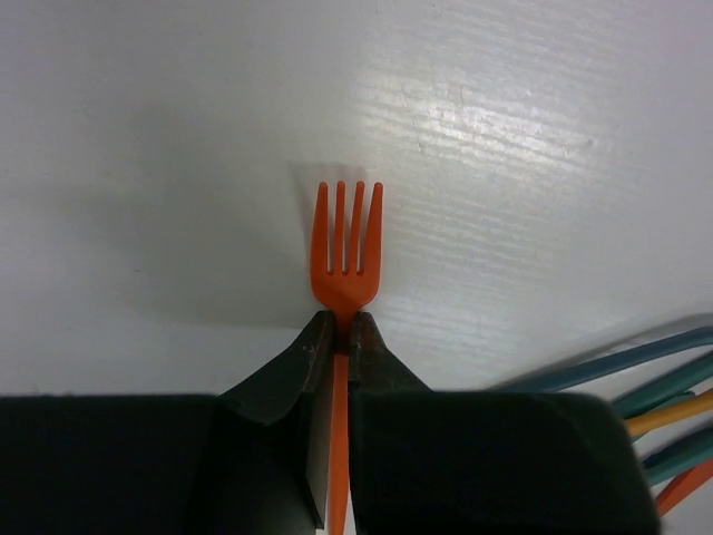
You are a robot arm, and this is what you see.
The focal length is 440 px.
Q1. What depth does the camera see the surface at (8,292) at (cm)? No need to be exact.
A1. 14

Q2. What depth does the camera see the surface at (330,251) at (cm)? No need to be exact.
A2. 14

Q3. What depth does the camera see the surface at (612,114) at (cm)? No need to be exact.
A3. 13

